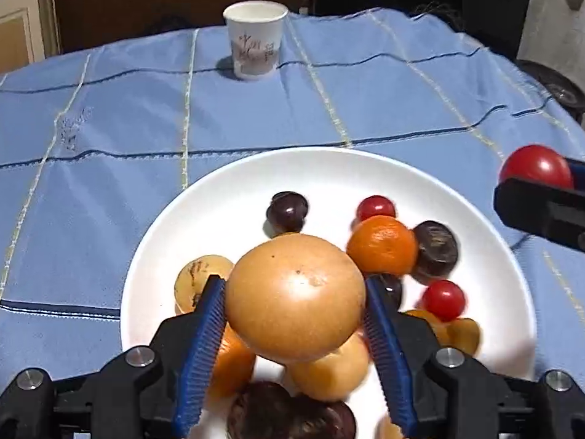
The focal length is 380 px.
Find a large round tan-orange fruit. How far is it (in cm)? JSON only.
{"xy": [293, 298], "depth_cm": 10.0}
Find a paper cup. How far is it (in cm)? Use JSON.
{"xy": [253, 21], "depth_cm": 38.2}
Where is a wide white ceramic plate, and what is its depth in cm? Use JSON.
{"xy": [218, 215], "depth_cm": 26.5}
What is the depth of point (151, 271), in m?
0.218
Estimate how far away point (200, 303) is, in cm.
10.1
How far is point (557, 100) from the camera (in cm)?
113.2
